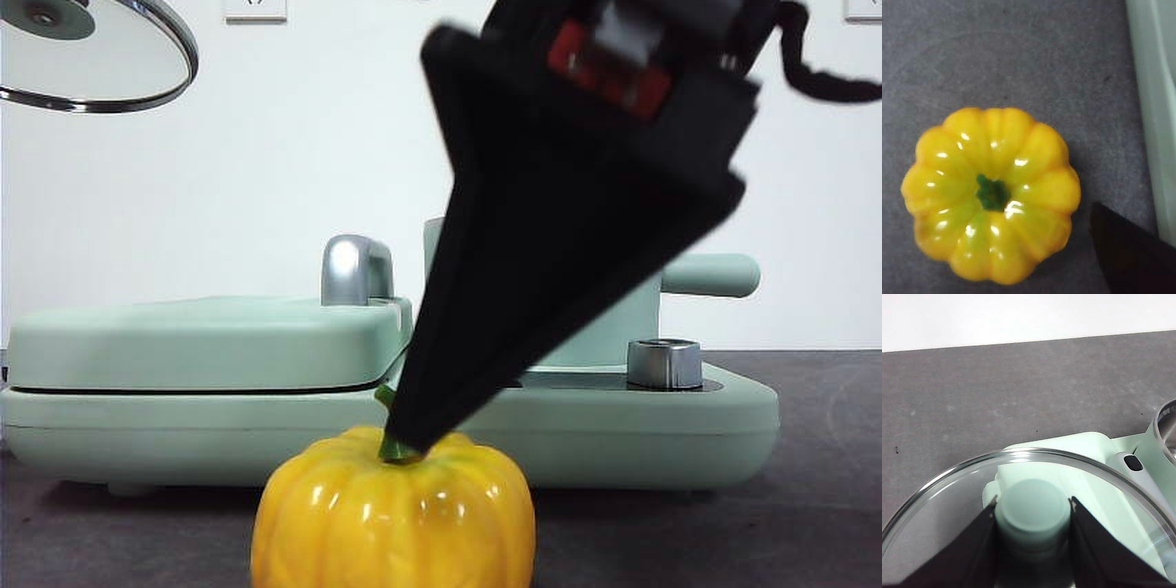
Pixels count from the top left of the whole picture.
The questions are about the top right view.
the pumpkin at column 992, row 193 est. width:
68 millimeters.
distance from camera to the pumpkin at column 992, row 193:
132 millimeters.
